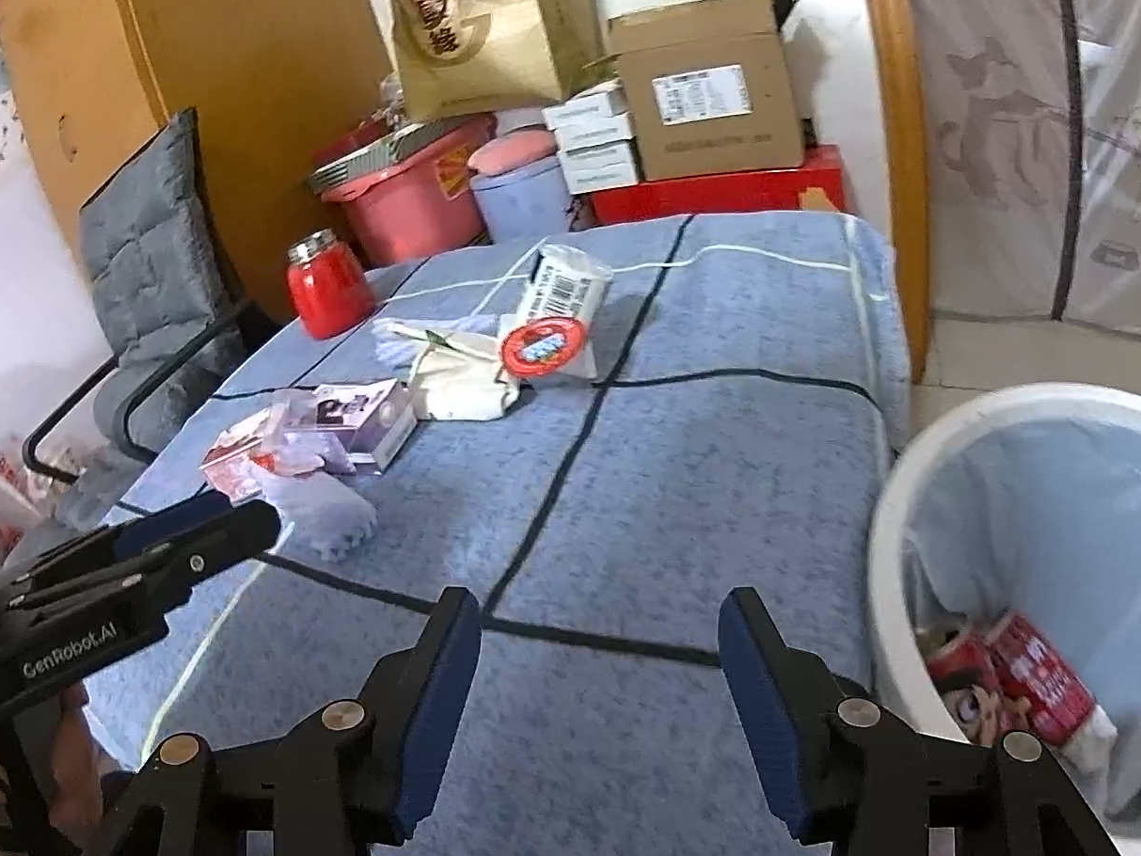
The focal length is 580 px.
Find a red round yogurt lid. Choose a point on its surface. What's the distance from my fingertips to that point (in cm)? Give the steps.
Where the fingertips would meet: at (599, 618), depth: about 12.9 cm
Red round yogurt lid: at (539, 345), depth: about 30.3 cm
Ahead = object depth - fingertip depth = 30.3 - 12.9 = 17.4 cm
Right of the fingertips: about -3.0 cm
Down from the fingertips: about -9.7 cm
Straight-line distance = sqrt(ahead^2 + right^2 + down^2) = sqrt(17.4^2 + (-3.0)^2 + (-9.7)^2) = 20.1 cm
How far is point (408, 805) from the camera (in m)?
0.063
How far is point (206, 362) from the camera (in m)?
0.628
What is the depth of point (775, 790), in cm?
6.8
